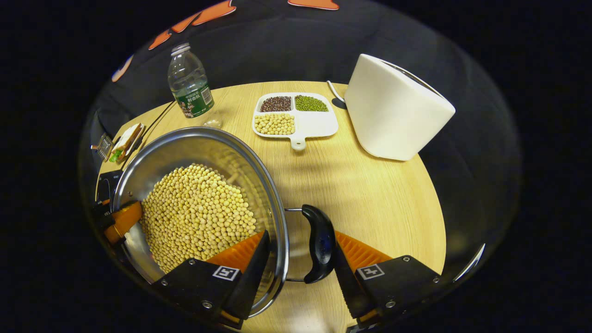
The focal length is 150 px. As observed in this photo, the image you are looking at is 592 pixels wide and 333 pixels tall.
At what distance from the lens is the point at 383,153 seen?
20.8 cm

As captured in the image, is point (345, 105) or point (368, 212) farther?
point (345, 105)

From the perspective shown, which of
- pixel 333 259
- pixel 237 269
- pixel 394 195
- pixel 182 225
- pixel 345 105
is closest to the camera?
pixel 237 269

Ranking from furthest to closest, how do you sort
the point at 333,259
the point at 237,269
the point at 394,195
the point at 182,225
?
the point at 394,195 > the point at 182,225 > the point at 333,259 > the point at 237,269

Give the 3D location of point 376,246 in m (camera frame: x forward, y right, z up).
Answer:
(0.149, 0.105, -0.115)

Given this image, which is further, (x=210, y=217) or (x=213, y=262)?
(x=210, y=217)

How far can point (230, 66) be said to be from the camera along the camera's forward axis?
29.9cm

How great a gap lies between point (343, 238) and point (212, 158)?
0.587ft

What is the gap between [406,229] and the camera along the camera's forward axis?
160mm

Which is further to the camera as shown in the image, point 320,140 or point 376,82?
point 320,140

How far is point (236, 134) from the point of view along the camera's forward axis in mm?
232

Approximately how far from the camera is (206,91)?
16.1 centimetres

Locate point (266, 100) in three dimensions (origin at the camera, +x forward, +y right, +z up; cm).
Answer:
(27.4, -6.4, 16.6)

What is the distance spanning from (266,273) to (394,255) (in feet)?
0.571

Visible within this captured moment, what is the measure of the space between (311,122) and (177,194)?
0.806ft

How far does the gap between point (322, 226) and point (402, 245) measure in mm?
156

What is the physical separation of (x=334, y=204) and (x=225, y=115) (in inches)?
10.73

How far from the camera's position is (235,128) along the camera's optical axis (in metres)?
0.240

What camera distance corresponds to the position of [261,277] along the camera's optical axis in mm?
84

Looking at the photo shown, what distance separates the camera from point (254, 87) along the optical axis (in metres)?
0.327

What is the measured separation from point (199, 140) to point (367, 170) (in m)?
0.241

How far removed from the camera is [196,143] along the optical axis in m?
0.148

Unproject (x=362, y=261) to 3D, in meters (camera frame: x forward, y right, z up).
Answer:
(0.075, 0.046, -0.072)
